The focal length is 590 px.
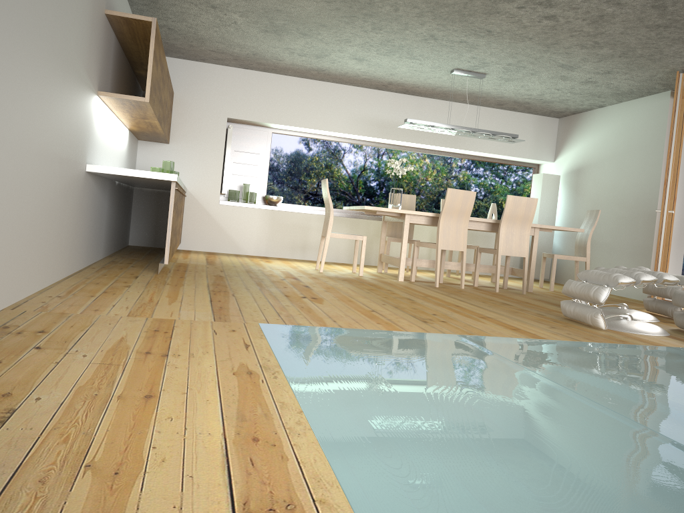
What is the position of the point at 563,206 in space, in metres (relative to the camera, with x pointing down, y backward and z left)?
(-0.47, -8.61, -3.22)

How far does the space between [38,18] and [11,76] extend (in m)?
0.48

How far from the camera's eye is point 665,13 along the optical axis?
4.65m

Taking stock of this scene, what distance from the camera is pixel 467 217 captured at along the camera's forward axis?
6178mm

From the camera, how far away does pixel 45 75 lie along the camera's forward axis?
3.08 m

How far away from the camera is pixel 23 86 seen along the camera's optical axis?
274 cm

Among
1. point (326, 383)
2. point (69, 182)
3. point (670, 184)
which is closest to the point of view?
point (326, 383)

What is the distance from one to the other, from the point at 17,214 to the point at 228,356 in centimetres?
137

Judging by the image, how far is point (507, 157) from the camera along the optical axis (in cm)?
895

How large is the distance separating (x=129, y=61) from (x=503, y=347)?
4832 millimetres

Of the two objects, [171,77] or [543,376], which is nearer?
[543,376]

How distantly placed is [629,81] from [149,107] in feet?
16.9

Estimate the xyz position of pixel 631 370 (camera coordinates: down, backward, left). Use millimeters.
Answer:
(621, -2793, -1366)

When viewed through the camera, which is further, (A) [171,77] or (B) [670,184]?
(A) [171,77]

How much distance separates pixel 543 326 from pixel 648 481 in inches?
101

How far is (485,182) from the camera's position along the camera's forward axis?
916 cm

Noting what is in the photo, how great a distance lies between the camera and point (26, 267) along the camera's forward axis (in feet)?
10.1

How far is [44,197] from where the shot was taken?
3293 mm

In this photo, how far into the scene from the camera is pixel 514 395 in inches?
84.0

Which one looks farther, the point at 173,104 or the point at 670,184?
the point at 173,104

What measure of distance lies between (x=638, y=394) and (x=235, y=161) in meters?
6.66

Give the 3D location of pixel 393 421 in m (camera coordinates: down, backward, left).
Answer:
(0.53, -1.71, -0.15)

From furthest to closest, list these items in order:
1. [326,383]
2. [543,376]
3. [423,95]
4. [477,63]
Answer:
[423,95], [477,63], [543,376], [326,383]
